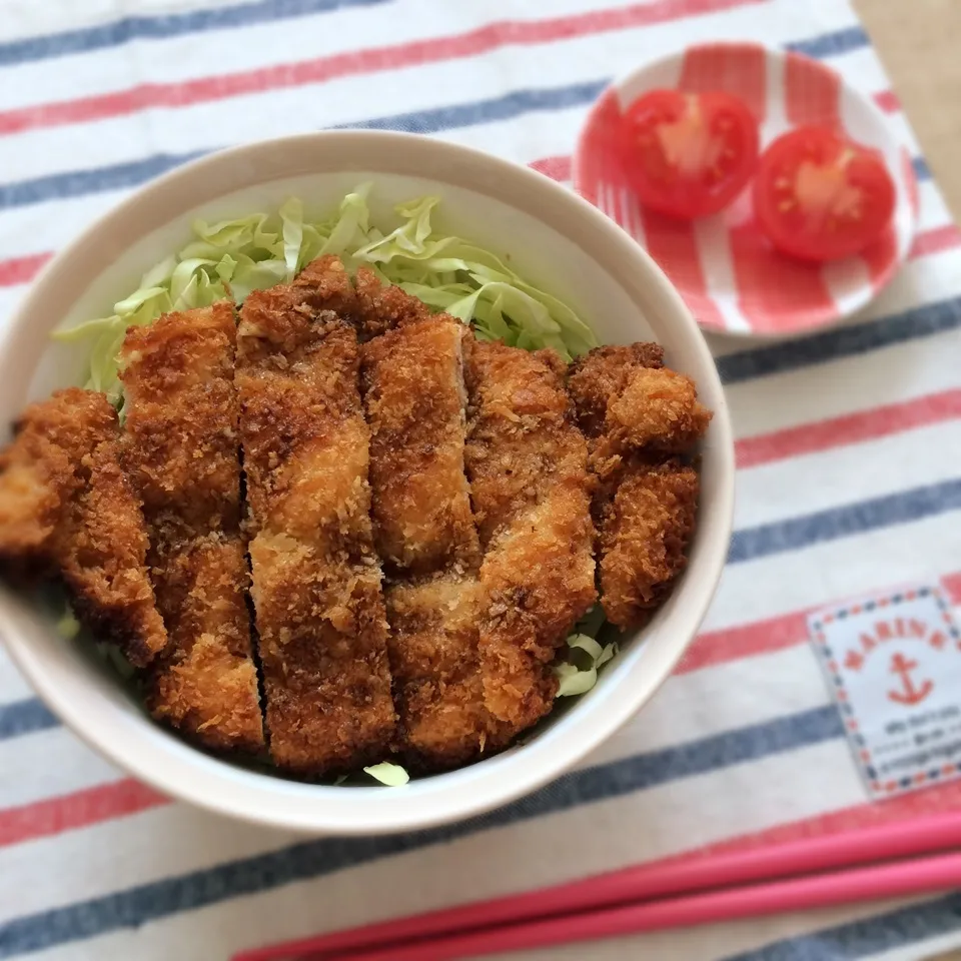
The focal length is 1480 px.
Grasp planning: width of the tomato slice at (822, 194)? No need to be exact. I'd estimate 37 mm.
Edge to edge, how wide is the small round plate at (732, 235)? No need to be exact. Maybe 88 mm.
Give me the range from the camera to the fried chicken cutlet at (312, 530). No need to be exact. About 310 mm.
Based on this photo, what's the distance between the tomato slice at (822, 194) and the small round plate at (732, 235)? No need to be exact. Around 28 mm.
